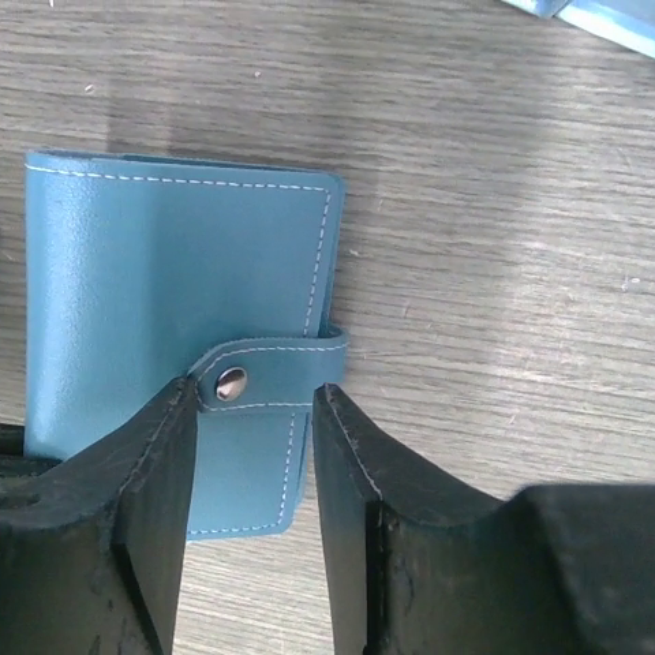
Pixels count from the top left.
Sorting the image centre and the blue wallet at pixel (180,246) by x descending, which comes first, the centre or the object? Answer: the centre
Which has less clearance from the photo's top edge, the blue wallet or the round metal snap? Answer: the blue wallet
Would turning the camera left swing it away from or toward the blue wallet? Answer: toward
